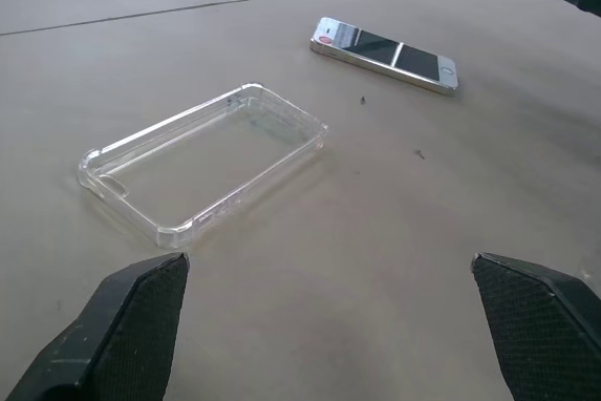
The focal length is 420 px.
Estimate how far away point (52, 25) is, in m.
0.24
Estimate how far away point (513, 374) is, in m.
0.08
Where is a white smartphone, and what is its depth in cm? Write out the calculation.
Position in the image: (342, 41)
Edge pixels: (315, 32), (456, 79)
Apparent span = √((456 − 315)² + (79 − 32)²) = 149 px
Physical span ≈ 11.5 cm
Distance = focal length × physical span ÷ apparent span = 420 × 11.5 ÷ 149 = 32.4 cm
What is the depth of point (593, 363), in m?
0.06
